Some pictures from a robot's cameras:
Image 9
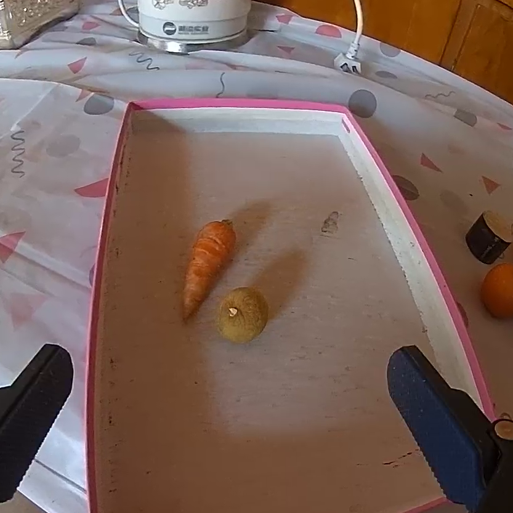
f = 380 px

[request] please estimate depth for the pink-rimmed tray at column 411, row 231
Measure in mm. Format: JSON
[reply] {"estimate_mm": 225}
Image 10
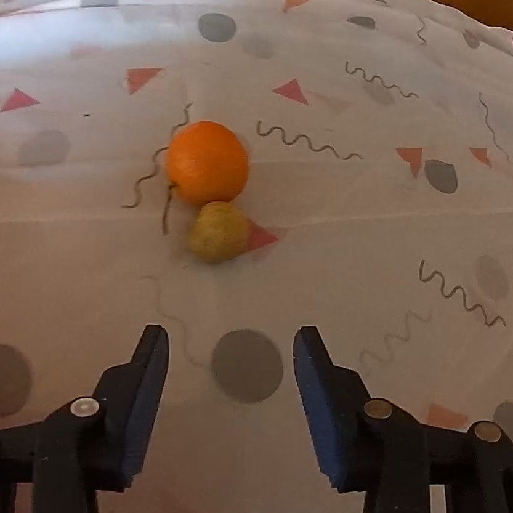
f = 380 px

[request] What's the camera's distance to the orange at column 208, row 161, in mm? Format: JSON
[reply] {"estimate_mm": 165}
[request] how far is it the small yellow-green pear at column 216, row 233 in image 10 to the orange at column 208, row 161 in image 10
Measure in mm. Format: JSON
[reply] {"estimate_mm": 32}
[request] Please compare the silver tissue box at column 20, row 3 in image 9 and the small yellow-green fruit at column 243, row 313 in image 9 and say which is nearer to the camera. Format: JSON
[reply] {"estimate": "small yellow-green fruit"}
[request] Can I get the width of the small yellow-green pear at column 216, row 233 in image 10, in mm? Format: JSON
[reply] {"estimate_mm": 27}
